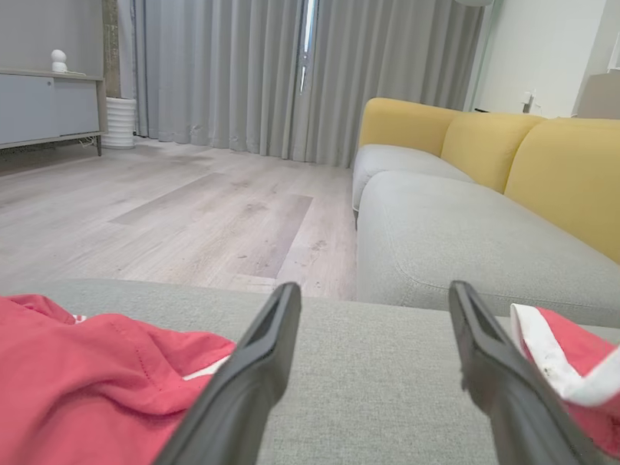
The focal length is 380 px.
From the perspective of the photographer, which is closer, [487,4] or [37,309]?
[37,309]

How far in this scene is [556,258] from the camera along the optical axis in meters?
0.656

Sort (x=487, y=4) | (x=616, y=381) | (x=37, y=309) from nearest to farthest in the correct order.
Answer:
1. (x=616, y=381)
2. (x=37, y=309)
3. (x=487, y=4)

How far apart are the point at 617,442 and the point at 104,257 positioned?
1.379 metres

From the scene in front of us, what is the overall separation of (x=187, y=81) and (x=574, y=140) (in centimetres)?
320.8

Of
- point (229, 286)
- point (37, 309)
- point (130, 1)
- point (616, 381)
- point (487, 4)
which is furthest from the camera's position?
point (130, 1)

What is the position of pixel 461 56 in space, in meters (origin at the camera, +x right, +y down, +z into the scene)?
(1.307, -1.531, 3.194)

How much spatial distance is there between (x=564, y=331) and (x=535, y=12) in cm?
255.1

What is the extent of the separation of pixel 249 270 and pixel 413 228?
0.677 meters

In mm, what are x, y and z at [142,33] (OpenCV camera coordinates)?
(-1353, -1626, 3416)

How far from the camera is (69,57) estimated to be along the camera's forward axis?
2737 mm

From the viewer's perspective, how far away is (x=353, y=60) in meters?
3.314

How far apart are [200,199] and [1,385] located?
189.6 cm

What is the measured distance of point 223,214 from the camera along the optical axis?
1.844 meters

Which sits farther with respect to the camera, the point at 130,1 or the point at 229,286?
the point at 130,1

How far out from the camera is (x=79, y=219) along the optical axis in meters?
1.582

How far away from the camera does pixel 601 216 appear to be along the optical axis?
878 millimetres

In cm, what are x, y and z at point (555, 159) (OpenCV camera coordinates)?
(82.1, -25.0, 116.8)

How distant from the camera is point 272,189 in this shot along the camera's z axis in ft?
7.871

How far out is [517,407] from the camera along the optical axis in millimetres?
61

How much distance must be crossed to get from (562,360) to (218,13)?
3.731 metres

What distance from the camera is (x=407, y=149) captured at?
2427 mm

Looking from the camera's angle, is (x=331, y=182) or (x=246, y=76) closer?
(x=331, y=182)
